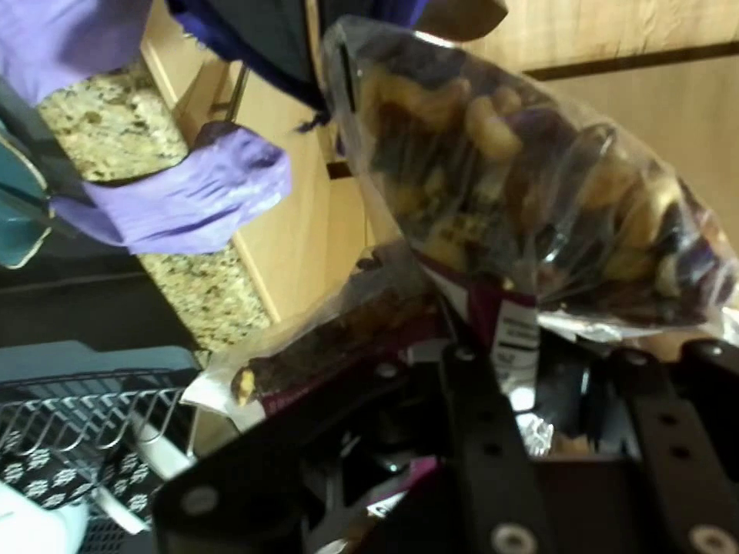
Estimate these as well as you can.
how far away is the point at [118, 401] from the camera in this shot -> Estimated at 71.0 cm.
Is it the case that the point at [1, 96] is closer to the camera than the point at [138, 129]? (yes/no) -> no
depth from camera for the point at [228, 454] -> Its depth is about 9.6 cm.
Distance of the point at [670, 59] from the lens? -> About 128.0 cm from the camera.
Q: distance between the point at [1, 96] and the point at [272, 465]? -> My estimate is 60.5 cm.
Estimate the distance from the camera to the point at [564, 311]. -> I'd estimate 13.7 cm.
